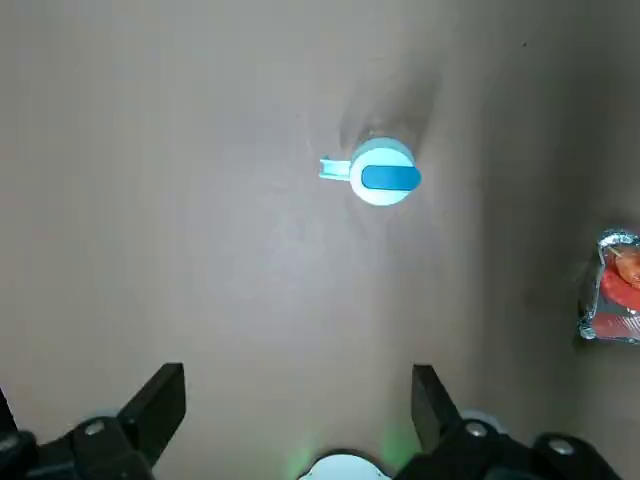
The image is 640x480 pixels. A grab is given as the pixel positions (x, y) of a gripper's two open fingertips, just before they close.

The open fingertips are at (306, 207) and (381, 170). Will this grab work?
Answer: No

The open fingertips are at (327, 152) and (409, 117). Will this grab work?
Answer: No

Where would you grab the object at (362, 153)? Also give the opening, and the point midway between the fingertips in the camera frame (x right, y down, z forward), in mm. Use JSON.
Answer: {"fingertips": [[340, 177], [427, 159]], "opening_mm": 85, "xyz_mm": [60, -75, 381]}

